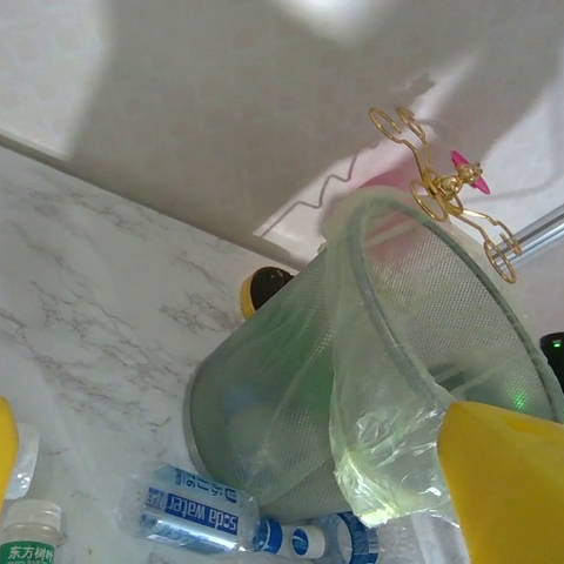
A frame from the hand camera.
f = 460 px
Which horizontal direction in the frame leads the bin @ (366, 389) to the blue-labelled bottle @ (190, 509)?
left
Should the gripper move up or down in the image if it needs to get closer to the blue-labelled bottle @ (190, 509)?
down
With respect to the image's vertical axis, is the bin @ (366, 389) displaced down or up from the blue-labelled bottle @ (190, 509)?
up
